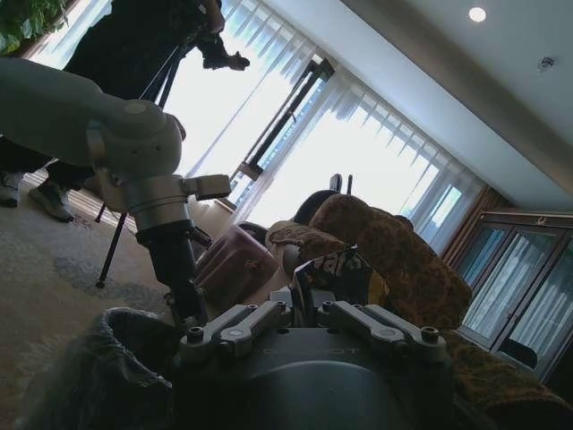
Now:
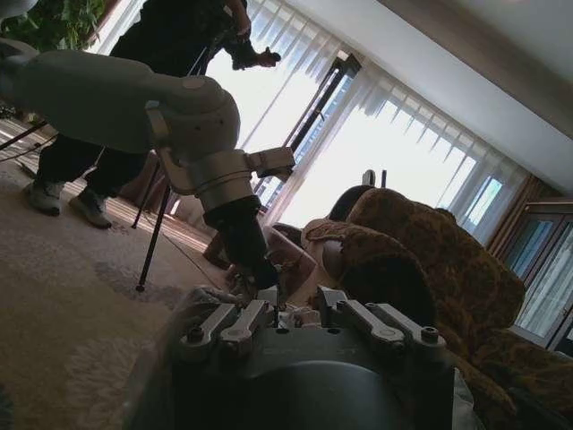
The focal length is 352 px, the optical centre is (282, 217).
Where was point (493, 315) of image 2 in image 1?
[442, 318]
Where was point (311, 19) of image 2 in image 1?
[287, 21]
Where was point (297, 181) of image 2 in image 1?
[267, 180]
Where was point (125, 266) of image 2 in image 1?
[86, 261]
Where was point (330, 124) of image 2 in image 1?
[303, 126]
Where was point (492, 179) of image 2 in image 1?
[453, 187]
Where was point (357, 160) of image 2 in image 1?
[327, 163]
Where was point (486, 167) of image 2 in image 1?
[448, 175]
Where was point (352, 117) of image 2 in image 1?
[323, 120]
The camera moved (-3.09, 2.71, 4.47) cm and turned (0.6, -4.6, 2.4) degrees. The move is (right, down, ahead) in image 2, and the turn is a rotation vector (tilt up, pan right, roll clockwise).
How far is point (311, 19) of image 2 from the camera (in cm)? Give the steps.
In image 1: (287, 21)
Lens distortion: small
Corrected for the turn = (287, 21) rotated by (-0.6, 4.6, -2.4) degrees = (307, 25)
Shift in y = 25 - 19 = 6 px, too small to triangulate
Estimated depth ≈ 348.3 cm
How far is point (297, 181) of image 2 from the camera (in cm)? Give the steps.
In image 1: (267, 180)
Lens distortion: small
Corrected for the turn = (267, 180) rotated by (-0.6, 4.6, -2.4) degrees = (294, 184)
Shift in x = 294 - 297 = -3 px, too small to triangulate
Estimated depth ≈ 355.6 cm
